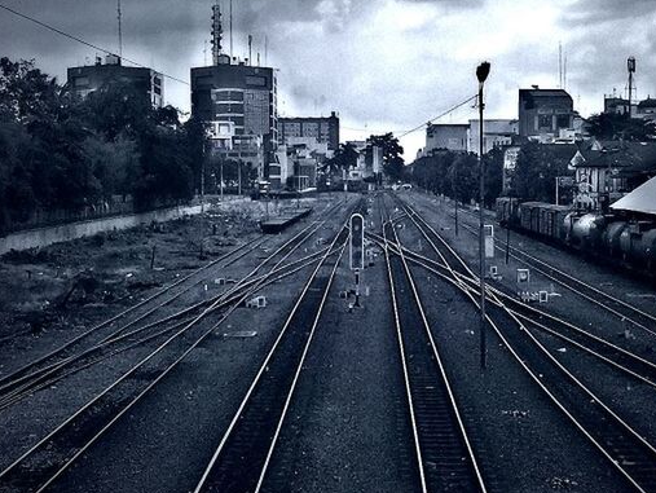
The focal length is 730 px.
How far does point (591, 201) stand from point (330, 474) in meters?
46.8

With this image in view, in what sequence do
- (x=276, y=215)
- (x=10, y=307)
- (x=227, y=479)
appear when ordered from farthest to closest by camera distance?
1. (x=276, y=215)
2. (x=10, y=307)
3. (x=227, y=479)

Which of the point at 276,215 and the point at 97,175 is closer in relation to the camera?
the point at 97,175

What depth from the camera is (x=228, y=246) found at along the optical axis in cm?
5151

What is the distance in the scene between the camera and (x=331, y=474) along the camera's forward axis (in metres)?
12.8

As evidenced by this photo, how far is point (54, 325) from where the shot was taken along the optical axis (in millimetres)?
25993

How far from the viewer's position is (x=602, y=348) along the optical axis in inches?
823

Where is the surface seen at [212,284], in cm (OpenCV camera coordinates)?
(-534, 170, 3478)

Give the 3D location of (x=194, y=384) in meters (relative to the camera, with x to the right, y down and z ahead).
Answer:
(-3.23, 3.35, 18.38)

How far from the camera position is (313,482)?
1250 centimetres

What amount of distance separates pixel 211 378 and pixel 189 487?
21.6 ft

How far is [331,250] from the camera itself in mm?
47820

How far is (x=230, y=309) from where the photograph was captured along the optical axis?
28.1 meters

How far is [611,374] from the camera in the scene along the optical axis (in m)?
18.4

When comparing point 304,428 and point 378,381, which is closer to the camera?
point 304,428

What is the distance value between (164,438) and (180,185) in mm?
57817

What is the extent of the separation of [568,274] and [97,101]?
46.0 meters

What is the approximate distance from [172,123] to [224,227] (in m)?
13.3

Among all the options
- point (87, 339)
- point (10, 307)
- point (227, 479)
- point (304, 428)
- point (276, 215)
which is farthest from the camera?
point (276, 215)

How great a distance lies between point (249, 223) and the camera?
69.6 metres

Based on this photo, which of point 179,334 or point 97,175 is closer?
point 179,334

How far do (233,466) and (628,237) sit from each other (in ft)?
82.3

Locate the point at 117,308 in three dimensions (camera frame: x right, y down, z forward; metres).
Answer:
(-8.10, 2.35, 29.00)
